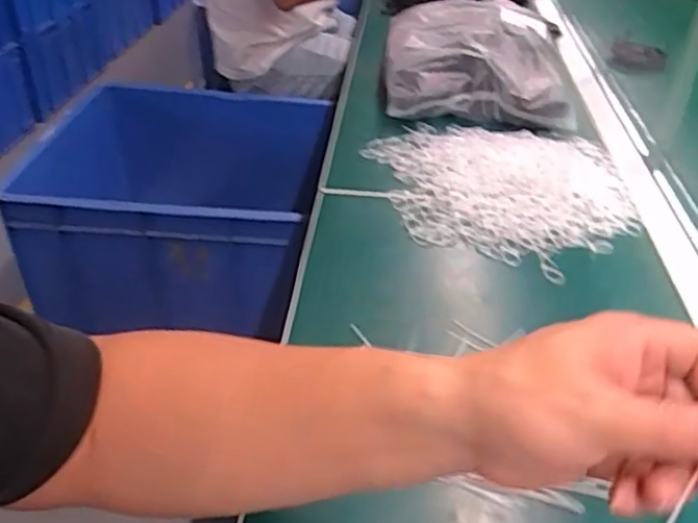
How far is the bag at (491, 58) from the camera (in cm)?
94.7
